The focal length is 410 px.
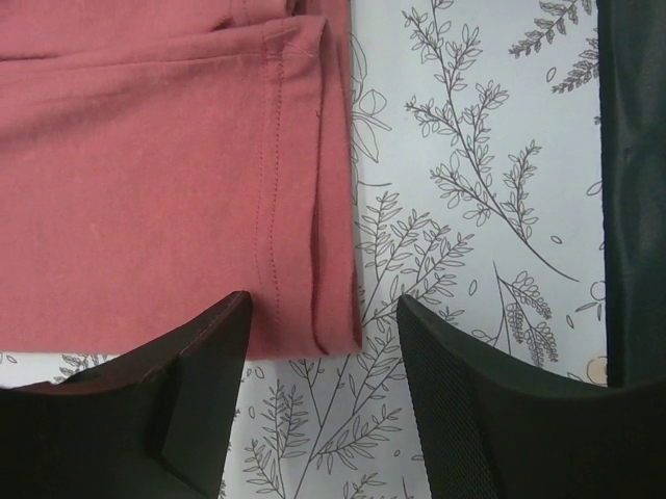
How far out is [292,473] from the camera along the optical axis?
16.3 centimetres

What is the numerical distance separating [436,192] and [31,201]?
0.539 ft

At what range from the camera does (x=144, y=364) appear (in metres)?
0.082

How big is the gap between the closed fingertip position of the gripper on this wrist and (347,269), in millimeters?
15

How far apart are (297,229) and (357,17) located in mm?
81

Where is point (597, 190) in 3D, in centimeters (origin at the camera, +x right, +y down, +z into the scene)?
(9.6, -2.2, 14.2)

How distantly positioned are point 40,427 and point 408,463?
5.62 inches

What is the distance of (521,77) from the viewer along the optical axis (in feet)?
0.467

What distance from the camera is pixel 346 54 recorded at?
0.146m

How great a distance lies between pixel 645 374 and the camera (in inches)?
5.67

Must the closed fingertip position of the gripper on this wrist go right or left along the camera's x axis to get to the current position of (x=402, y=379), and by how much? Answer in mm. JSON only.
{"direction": "right", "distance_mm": 31}

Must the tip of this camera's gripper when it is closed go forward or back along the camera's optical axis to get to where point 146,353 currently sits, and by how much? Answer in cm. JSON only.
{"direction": "back", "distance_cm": 6.1}

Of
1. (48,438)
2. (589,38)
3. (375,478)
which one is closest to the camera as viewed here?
(48,438)

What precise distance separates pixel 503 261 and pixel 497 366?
2.96 inches

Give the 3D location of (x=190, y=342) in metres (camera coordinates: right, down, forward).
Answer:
(-0.031, 0.021, 0.095)

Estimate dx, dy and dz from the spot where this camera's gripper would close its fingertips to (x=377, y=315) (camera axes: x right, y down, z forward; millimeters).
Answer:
(21, 6, 5)

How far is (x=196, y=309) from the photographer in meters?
0.161

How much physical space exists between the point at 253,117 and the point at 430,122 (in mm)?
65

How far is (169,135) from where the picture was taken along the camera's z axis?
0.160 metres

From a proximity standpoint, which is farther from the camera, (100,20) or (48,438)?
(100,20)

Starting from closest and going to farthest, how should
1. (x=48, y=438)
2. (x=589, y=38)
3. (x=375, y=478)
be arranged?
(x=48, y=438) → (x=589, y=38) → (x=375, y=478)

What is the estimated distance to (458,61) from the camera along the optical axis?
145mm

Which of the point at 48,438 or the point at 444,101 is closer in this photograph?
the point at 48,438

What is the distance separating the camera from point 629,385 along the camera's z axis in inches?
5.87

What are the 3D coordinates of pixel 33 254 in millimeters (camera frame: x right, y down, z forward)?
(-120, 0, 166)

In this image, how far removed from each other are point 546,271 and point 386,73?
92mm

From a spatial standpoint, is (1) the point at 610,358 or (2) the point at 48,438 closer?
(2) the point at 48,438
